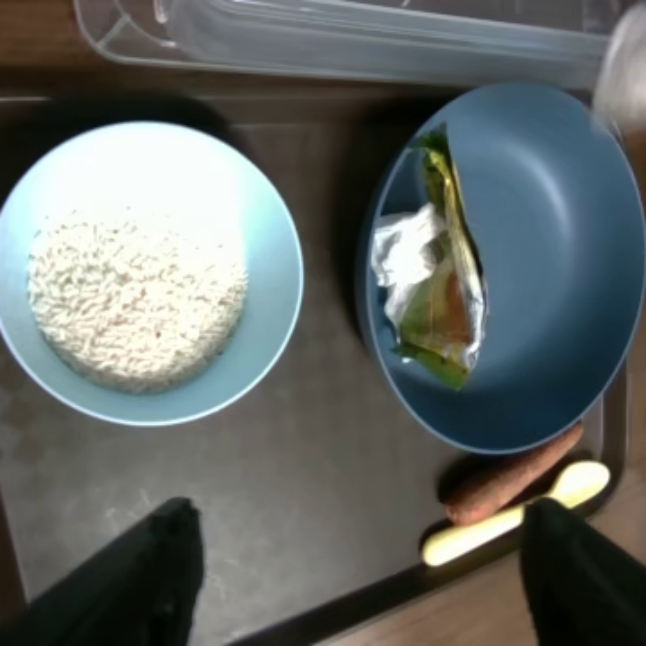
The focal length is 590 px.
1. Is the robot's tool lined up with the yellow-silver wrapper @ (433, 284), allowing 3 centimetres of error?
No.
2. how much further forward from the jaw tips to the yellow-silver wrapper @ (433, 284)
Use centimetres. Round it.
About 22 centimetres.
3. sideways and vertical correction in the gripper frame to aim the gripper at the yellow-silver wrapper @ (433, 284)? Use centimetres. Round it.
4 centimetres right and 5 centimetres down.
